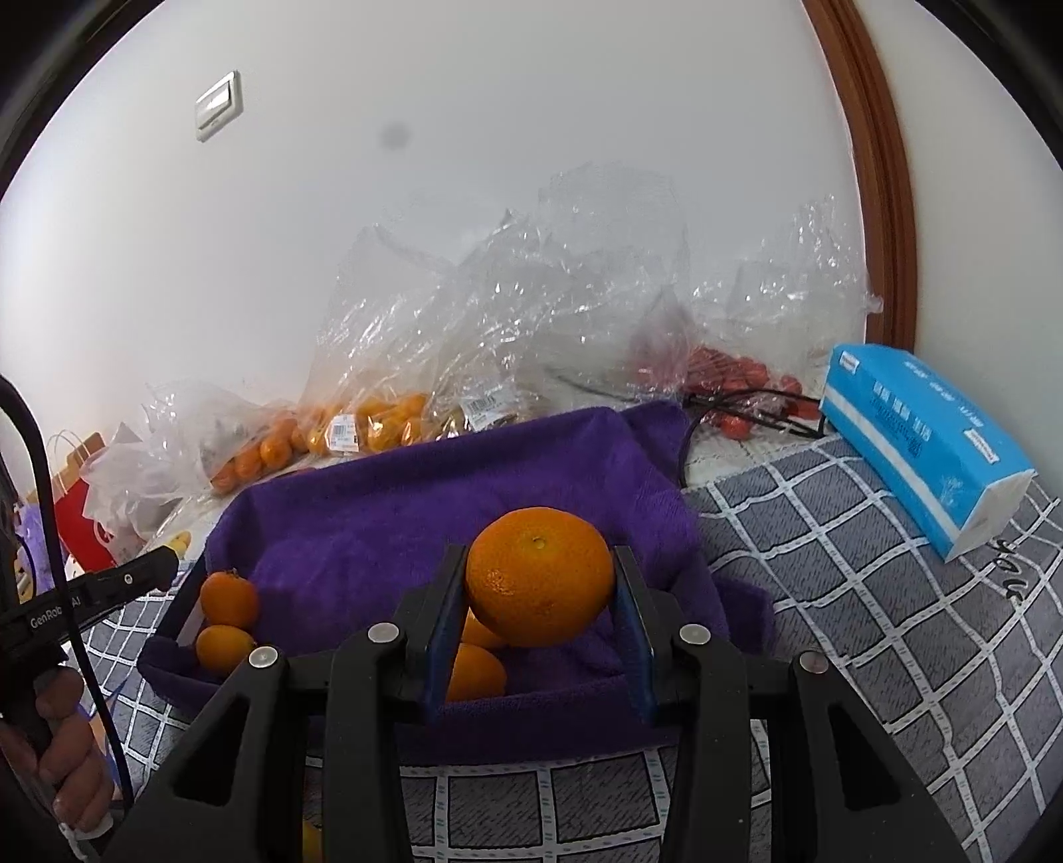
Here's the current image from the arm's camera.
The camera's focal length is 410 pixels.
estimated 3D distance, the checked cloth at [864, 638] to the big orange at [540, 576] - 6 inches.
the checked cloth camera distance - 5 inches.
